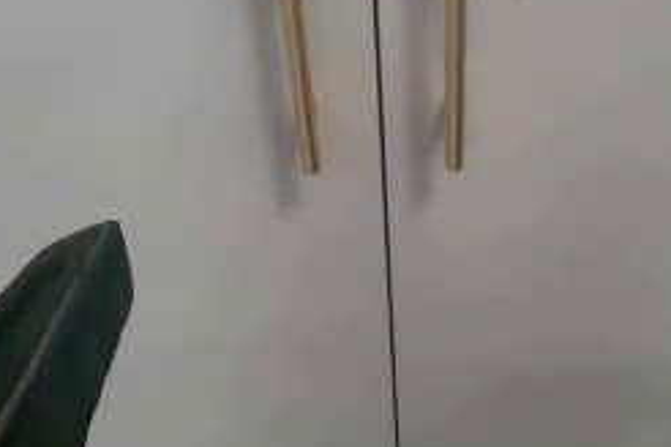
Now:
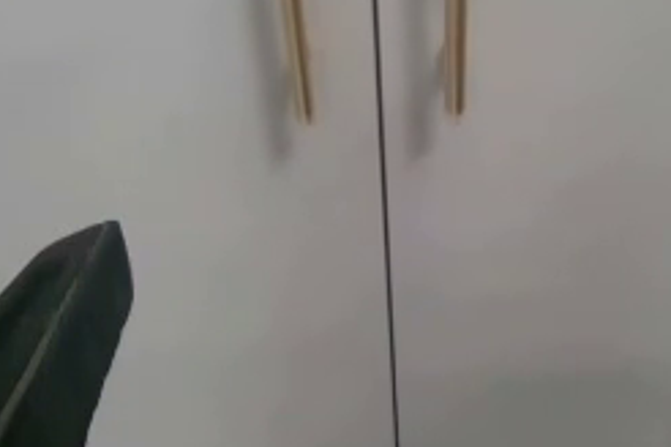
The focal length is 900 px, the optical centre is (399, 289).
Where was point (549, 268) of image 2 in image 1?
[545, 302]
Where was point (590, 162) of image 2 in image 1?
[583, 205]
